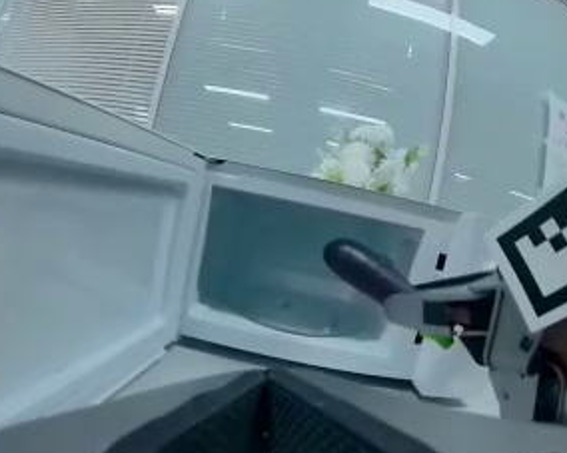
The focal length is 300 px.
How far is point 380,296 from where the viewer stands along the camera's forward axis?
275mm

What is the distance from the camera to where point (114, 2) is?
0.996 meters

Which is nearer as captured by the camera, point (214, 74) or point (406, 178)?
point (406, 178)

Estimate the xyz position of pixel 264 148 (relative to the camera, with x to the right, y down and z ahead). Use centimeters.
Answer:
(-6.6, -27.7, 104.8)

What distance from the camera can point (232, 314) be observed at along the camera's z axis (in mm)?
421

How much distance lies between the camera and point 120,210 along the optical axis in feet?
0.750

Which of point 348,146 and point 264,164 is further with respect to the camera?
point 264,164

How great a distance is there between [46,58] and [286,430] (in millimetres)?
1610

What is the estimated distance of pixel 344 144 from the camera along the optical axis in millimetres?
467

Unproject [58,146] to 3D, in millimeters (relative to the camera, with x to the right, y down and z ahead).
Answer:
(-129, -47, 145)

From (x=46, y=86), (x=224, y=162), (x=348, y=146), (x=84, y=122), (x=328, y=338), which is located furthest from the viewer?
(x=348, y=146)

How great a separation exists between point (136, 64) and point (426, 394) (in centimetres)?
132.6

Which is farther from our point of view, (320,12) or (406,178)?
(320,12)

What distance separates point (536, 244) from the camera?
0.453 feet

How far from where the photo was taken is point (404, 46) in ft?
3.368

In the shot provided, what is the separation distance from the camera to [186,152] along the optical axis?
296 millimetres

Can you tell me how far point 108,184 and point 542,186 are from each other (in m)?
1.533

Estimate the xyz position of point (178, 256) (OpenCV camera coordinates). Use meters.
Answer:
(-0.120, 0.035, 0.332)

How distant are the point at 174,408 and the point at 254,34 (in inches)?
48.07

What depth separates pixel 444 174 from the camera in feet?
3.499

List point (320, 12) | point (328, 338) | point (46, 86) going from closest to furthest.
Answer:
1. point (46, 86)
2. point (328, 338)
3. point (320, 12)

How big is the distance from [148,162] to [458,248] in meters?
0.362

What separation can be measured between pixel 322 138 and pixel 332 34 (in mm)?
412
